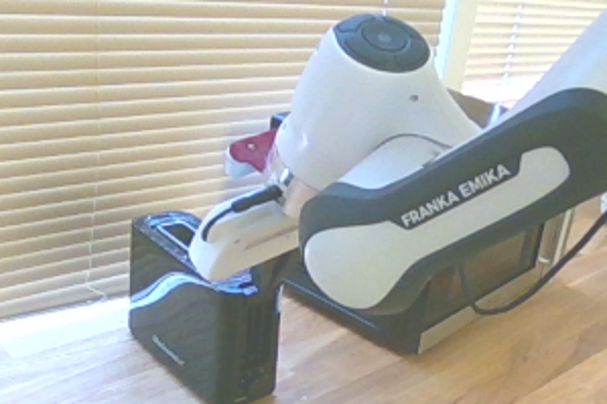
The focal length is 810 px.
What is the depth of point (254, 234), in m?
0.67
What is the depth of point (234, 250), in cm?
67.4
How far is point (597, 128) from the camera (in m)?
0.42
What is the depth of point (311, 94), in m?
0.59
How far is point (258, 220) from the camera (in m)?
0.67
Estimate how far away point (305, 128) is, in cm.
60.6
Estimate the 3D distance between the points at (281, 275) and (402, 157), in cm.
28.8
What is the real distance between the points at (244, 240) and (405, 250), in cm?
20.4
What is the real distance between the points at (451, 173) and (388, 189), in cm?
5.4
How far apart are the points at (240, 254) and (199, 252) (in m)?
0.03
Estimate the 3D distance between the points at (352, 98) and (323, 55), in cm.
3.7
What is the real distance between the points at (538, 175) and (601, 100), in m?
0.05
